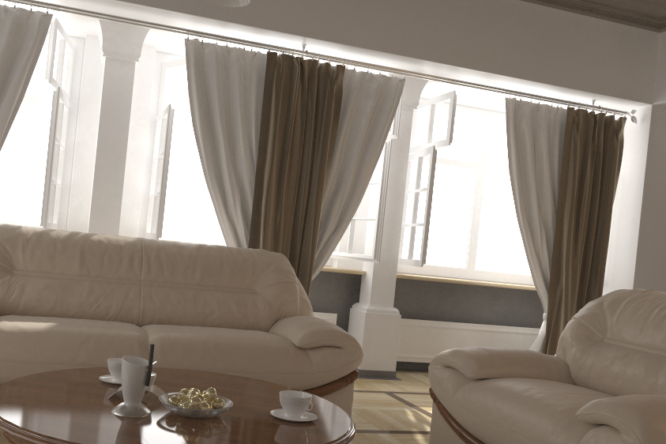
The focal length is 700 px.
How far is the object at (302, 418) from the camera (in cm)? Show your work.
Opposite edges: (270, 413), (317, 418)
True size ≈ 14.9 cm
Size in the image = √((317 - 270)² + (418 - 413)²) = 47 px
Distance from the camera = focal length · true size / size in the image = 700 · 14.9 / 47 = 221.9 cm
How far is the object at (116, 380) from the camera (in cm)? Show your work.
Opposite edges: (102, 381), (156, 373)
True size ≈ 17.6 cm
Size in the image = √((156 - 102)² + (381 - 373)²) = 55 px
Distance from the camera = focal length · true size / size in the image = 700 · 17.6 / 55 = 224.0 cm
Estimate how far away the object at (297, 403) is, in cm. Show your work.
Opposite edges: (280, 402), (312, 402)
True size ≈ 10.1 cm
Size in the image = 312 - 280 = 32 px
Distance from the camera = focal length · true size / size in the image = 700 · 10.1 / 32 = 220.9 cm
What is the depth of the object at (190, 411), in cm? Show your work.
Opposite edges: (159, 398), (232, 406)
True size ≈ 22.4 cm
Size in the image = √((232 - 159)² + (406 - 398)²) = 73 px
Distance from the camera = focal length · true size / size in the image = 700 · 22.4 / 73 = 214.8 cm
